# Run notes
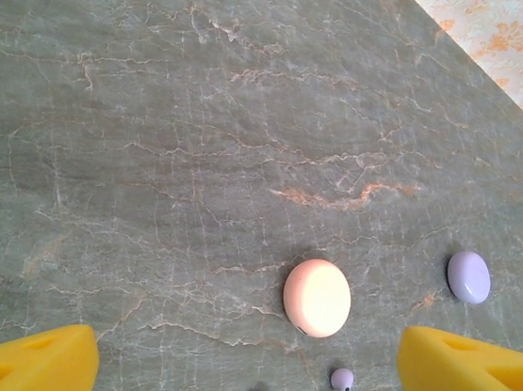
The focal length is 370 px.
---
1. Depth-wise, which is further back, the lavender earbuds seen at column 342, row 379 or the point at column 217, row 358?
lavender earbuds seen at column 342, row 379
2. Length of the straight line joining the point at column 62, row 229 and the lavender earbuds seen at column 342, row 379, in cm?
19.4
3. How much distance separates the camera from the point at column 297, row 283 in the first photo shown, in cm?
22.9
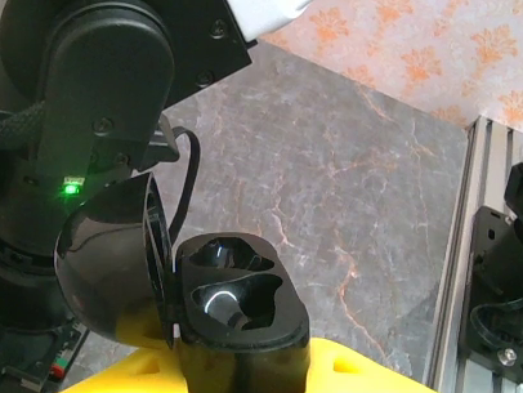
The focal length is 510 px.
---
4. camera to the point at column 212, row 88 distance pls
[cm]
59.5
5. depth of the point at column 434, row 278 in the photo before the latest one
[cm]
34.3
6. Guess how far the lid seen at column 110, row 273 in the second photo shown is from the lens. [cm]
6.8
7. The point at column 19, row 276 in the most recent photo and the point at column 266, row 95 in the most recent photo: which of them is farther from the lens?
point at column 266, row 95 in the most recent photo
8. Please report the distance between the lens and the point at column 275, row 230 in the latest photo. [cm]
45.9
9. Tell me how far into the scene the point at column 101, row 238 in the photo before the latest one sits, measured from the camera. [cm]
18.4
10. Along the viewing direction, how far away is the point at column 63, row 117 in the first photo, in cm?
18.6
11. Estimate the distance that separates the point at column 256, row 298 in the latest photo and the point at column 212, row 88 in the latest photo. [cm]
53.3
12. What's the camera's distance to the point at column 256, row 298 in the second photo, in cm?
8.5
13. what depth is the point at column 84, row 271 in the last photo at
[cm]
7.0
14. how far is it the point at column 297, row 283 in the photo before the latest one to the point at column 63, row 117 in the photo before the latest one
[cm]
16.2
